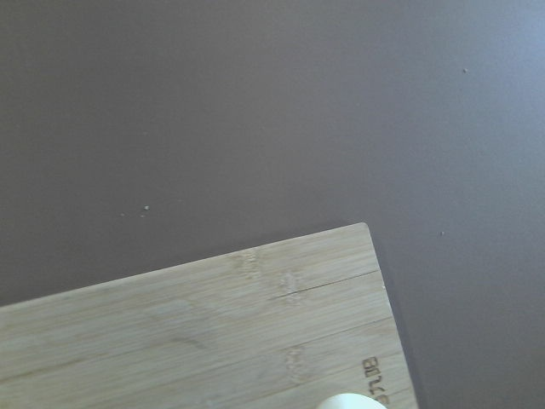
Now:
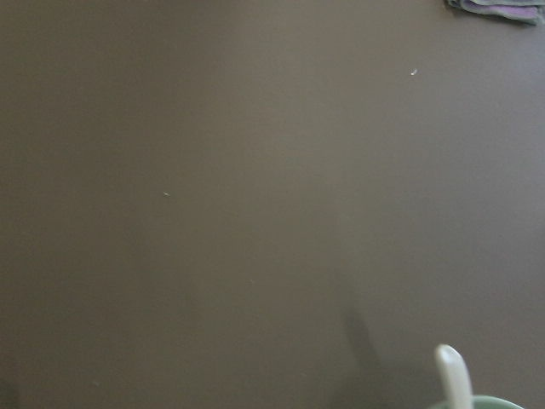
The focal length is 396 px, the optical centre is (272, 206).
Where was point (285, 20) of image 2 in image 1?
out of view
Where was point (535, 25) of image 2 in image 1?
out of view
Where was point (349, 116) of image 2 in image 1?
out of view
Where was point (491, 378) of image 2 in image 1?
out of view
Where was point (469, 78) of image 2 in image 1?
out of view
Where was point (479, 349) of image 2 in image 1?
out of view
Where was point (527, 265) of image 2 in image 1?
out of view
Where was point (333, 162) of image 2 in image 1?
out of view
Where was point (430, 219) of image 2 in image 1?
out of view
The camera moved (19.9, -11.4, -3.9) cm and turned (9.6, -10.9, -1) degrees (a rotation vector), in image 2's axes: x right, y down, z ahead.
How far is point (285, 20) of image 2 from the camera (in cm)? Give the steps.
Match in image 1: out of view, so can't triangulate
Depth by eye: about 45.6 cm
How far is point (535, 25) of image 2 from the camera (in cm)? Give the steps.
Match in image 1: out of view, so can't triangulate
Depth by eye: about 46.1 cm
